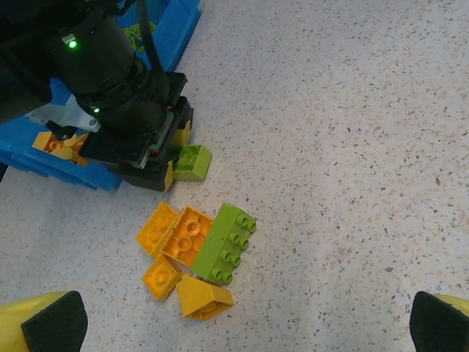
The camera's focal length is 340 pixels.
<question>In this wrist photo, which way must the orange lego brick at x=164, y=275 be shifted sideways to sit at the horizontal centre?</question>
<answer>Right.</answer>
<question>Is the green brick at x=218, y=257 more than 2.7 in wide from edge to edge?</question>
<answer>No.</answer>
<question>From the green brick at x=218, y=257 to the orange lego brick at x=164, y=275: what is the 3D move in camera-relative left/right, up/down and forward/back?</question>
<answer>Left 2.1 in, then down 1.0 in, then forward 1.6 in.</answer>
